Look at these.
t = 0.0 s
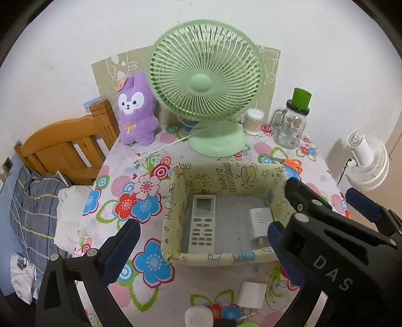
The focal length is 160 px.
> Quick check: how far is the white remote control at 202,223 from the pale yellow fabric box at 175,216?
Straight line: 6.0 cm.
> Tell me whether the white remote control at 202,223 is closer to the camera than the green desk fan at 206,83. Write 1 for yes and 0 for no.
0
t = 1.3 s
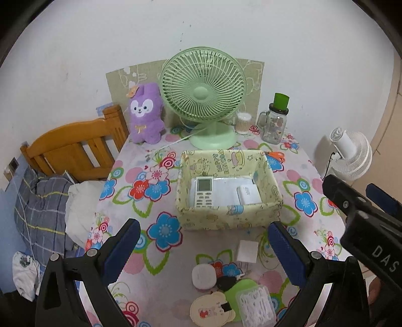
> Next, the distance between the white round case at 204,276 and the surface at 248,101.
Somewhere around 60.3 cm.
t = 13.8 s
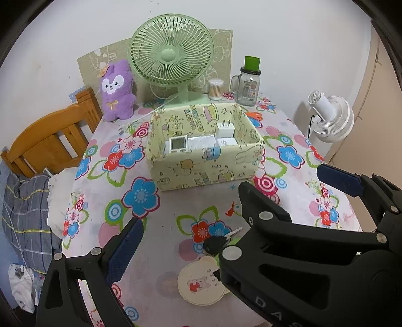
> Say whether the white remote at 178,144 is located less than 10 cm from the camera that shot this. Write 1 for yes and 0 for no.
0
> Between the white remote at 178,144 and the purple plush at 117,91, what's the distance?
Best guess: 31.9 cm.
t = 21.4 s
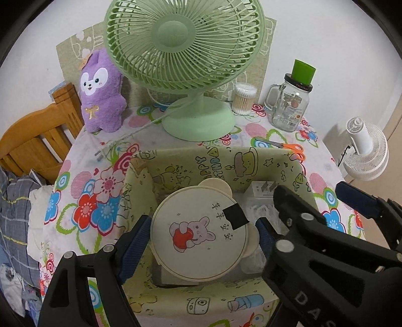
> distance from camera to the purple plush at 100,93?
25.3 cm.
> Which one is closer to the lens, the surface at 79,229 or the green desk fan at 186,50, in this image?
I'd say the green desk fan at 186,50.
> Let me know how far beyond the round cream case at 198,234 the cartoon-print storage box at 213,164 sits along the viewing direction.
7.2 cm, approximately.
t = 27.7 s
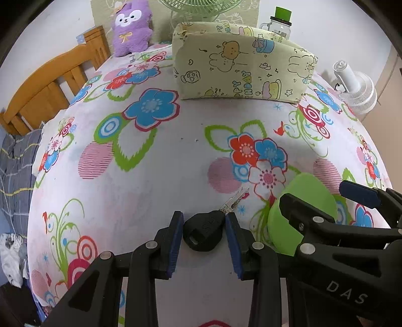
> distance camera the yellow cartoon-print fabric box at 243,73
Roughly 15.8 cm from the viewpoint.
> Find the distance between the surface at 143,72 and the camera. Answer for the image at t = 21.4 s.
Close to 16.5 cm.
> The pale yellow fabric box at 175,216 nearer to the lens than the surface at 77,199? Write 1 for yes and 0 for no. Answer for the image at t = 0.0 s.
1
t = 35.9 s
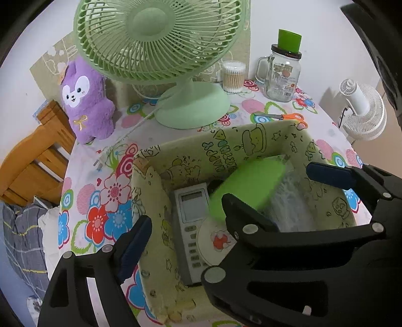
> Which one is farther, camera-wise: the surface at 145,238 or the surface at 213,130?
The surface at 213,130 is more distant.
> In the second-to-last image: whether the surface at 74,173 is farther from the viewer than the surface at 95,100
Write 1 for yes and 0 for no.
0
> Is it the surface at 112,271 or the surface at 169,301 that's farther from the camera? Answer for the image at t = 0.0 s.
The surface at 169,301.
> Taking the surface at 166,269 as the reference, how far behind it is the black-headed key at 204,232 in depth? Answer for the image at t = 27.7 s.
Looks like 4.8 cm.
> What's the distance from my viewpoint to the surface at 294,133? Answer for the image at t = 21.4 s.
Looks like 35.5 cm.
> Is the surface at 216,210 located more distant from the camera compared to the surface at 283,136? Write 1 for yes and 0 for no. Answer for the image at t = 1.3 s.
0
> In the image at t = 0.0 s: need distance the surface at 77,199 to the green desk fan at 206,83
About 51.8 cm apart.
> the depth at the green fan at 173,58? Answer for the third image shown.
Maybe 28.0 cm.
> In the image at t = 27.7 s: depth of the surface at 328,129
Depth: 18.7 cm.
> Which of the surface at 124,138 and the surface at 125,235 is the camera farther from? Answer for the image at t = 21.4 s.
The surface at 124,138, it's more distant.
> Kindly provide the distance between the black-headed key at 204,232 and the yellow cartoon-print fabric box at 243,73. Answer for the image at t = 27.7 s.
Somewhere around 18.4 cm.
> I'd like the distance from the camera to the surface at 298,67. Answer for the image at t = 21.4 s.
Close to 22.2 cm.
